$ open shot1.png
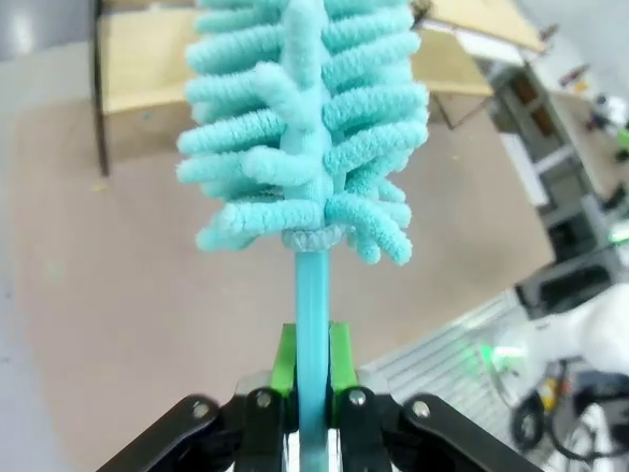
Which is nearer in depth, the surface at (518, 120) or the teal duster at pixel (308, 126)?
The teal duster at pixel (308, 126).
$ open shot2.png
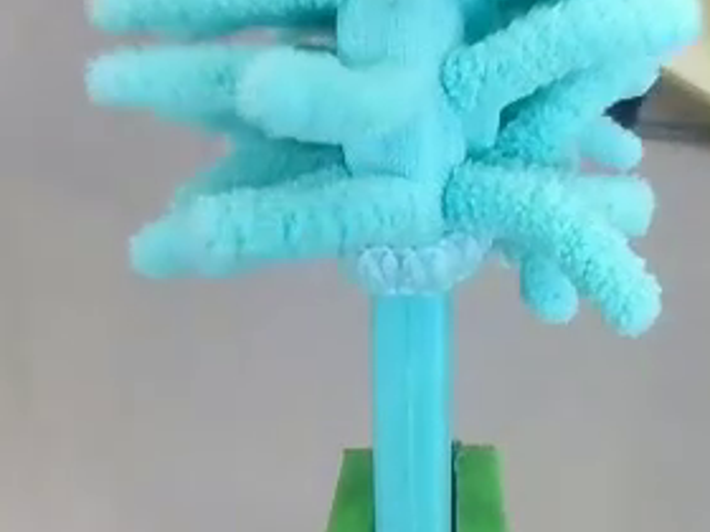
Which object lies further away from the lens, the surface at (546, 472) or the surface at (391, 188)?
The surface at (546, 472), by depth.
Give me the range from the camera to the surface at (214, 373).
Roughly 0.523 m from the viewpoint.
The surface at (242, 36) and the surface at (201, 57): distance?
They're about 0.005 m apart.
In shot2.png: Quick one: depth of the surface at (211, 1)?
About 0.098 m.
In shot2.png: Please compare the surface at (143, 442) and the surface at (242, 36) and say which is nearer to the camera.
That would be the surface at (242, 36).
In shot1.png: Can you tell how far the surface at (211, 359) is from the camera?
0.540 m or so.
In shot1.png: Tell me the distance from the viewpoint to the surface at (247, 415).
The camera is 0.096 m from the surface at (247, 415).
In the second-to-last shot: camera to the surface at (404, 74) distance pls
0.103 m.
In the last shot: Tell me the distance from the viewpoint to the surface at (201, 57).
Its depth is about 0.100 m.
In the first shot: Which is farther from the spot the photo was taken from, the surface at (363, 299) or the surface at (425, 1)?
The more distant is the surface at (363, 299).
